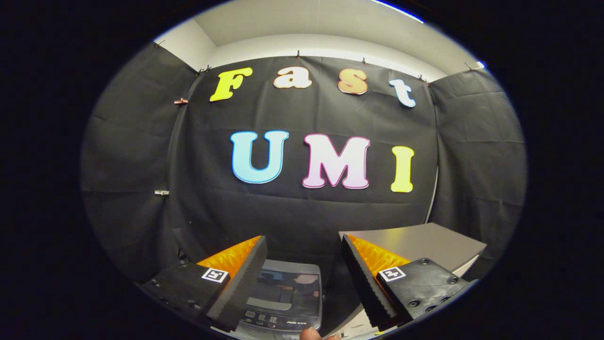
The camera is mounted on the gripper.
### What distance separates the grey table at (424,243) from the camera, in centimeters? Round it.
Around 27 cm

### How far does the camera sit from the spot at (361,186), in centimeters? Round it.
Around 79 cm

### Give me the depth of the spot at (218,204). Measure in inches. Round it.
Around 31 in

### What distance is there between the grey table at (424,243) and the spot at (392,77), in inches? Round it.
Around 49 in

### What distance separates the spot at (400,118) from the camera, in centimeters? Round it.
Around 79 cm

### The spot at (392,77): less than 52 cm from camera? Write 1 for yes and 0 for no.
0

